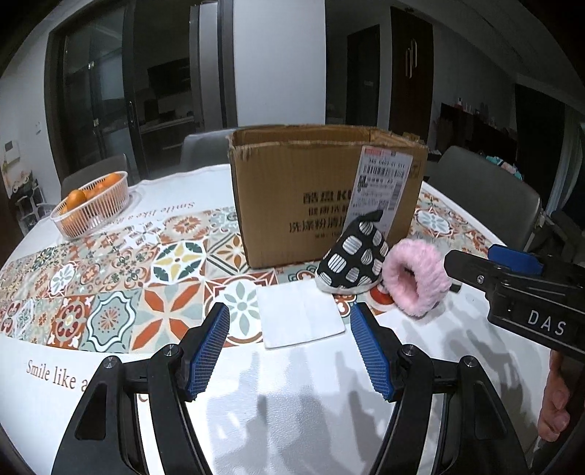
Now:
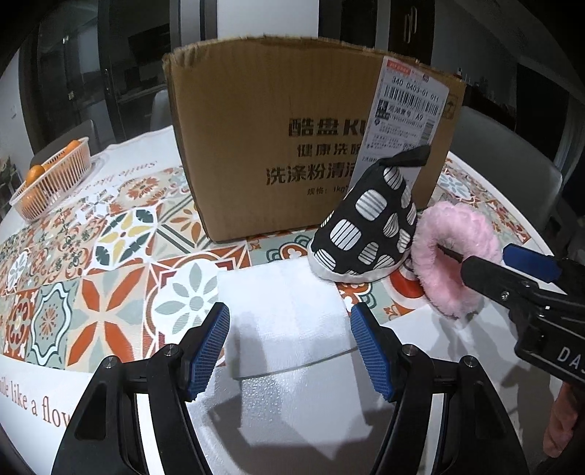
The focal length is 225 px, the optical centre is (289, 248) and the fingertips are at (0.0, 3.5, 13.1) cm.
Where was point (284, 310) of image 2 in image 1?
[299, 310]
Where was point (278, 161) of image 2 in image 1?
[296, 218]
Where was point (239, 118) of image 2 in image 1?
[274, 194]
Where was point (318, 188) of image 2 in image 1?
[321, 234]
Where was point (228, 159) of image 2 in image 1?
[267, 217]
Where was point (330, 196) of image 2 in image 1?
[329, 239]
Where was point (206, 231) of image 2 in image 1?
[247, 261]
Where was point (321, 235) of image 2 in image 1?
[322, 264]
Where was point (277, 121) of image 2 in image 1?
[296, 194]
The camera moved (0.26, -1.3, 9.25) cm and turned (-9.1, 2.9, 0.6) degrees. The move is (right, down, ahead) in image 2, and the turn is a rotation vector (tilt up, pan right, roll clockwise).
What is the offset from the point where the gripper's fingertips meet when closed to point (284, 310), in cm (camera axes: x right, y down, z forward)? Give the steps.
Match in image 1: (299, 310)
Lens distortion: small
With the camera's turn undone = (299, 310) rotated by (9.1, -2.9, -0.6) degrees = (288, 273)
Shift in y = 273 − 310 = -37 px
Pixels from centre = 273 − 248 = 25 px
Depth = (focal length × move down − pixels from centre × move ahead) ÷ shift = (225 × (-1.3) − 25 × 9.25) ÷ (-37) = (-292.5 − 231.25) ÷ (-37) = -523.75 ÷ (-37) = 14.2 cm
Right of the camera = (x − centre x) × depth ÷ focal length = (284 − 289) × 14.2 ÷ 225 = -0.3 cm
Down from the camera = (y − centre y) × depth ÷ focal length = (310 − 248) × 14.2 ÷ 225 = 3.9 cm
Offset = (right, down, depth) − fingertips = (-0.3, 3.9, 14.2) − (0.0, 3.5, 13.1) = (-0.3, 0.4, 1.1) cm
Between the fingers? maybe
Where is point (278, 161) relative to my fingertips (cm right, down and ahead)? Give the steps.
Match in image 1: (296, 218)
Lens distortion: too large to triangulate
Depth by eye ≈ 13.8 cm
Right of the camera ≈ -0.8 cm
Down from the camera ≈ -5.6 cm
Offset = (right, down, depth) − fingertips = (-0.8, -5.6, 13.8) − (0.0, 3.5, 13.1) = (-0.8, -9.1, 0.7) cm
Between the fingers? no
